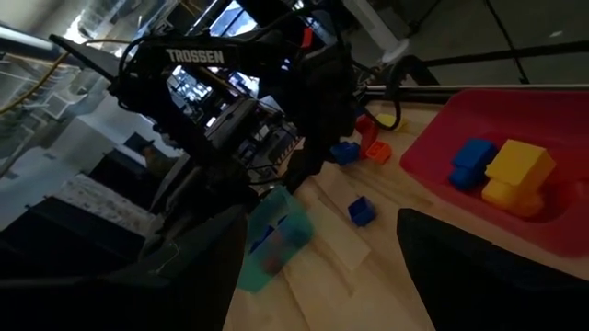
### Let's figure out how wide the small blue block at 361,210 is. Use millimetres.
Something like 37 millimetres.

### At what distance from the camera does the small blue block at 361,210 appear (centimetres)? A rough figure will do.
44 centimetres from the camera.

